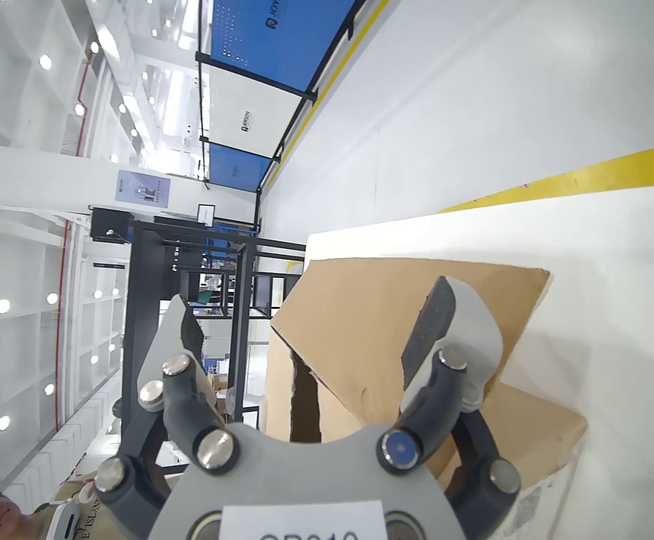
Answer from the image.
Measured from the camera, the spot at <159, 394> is 8 cm away.
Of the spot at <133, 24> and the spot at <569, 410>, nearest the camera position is the spot at <569, 410>.
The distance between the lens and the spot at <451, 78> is 103 cm.
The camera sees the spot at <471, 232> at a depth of 25 cm.
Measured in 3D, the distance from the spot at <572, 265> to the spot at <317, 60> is 265 cm.
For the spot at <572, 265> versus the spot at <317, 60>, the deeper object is the spot at <317, 60>.
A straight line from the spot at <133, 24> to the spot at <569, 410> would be 582 cm long.
